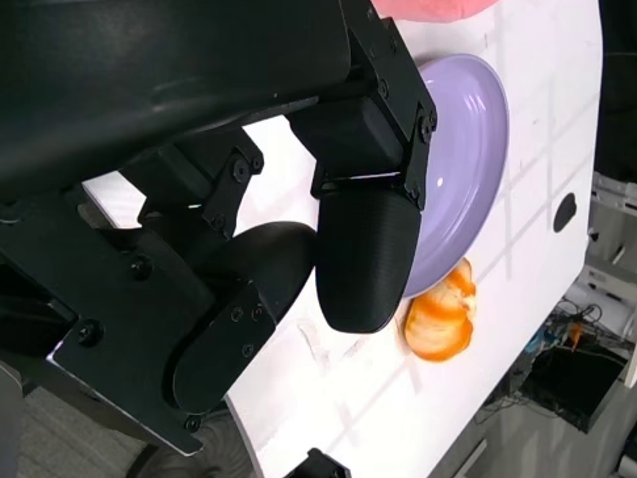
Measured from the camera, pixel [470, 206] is 49.6 centimeters away.
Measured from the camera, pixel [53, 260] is 7.6 centimeters away.
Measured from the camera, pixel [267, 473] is 45.8 centimeters away.
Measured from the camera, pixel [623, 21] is 78.5 centimeters away.
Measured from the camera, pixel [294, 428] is 45.9 centimeters away.
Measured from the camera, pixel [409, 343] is 50.2 centimeters away.
